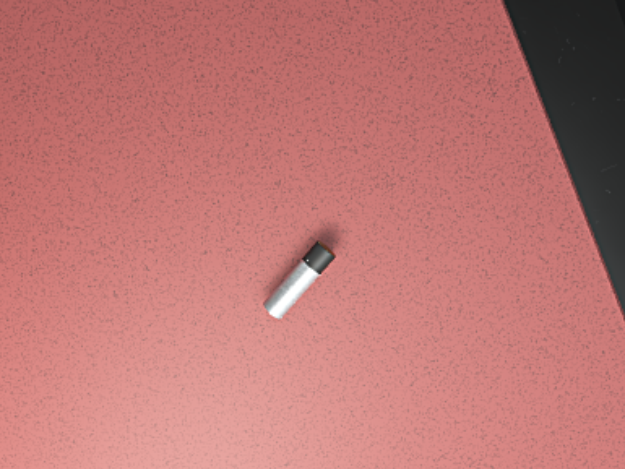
Query: Give the depth of the spot at pixel (187, 7) relative to the camera. Round it.
Result: 32 centimetres
Query: How far is the battery near (299, 279) from where the picture was taken? Round it.
Result: 33 centimetres
Query: Quick one: depth of the spot at pixel (223, 55)? Round it.
Result: 33 centimetres
Query: How far off is the spot at pixel (215, 247) from whoever took this picture? Round it.
Result: 34 centimetres
Query: Looking at this photo, what's the depth of the spot at pixel (155, 377)? Round it.
Result: 36 centimetres
Query: Give me the direct distance from the spot at pixel (541, 223) to the battery near (299, 279). Round it.
Result: 14 centimetres
